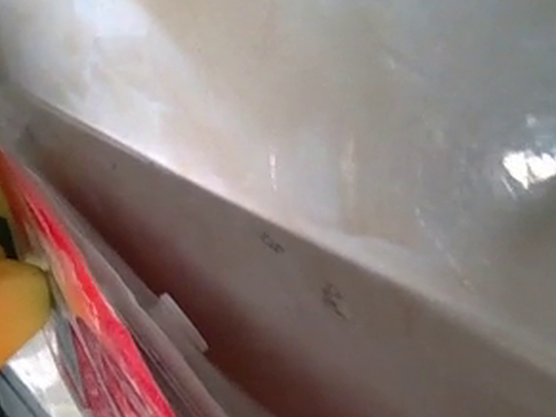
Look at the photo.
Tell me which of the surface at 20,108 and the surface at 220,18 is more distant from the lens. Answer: The surface at 20,108.
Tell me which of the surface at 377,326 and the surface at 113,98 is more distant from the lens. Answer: The surface at 113,98.
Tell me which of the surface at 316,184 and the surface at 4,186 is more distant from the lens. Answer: The surface at 4,186.
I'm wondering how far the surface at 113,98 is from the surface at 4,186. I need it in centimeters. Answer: 5.4 cm.
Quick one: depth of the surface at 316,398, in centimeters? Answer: 12.5 cm.
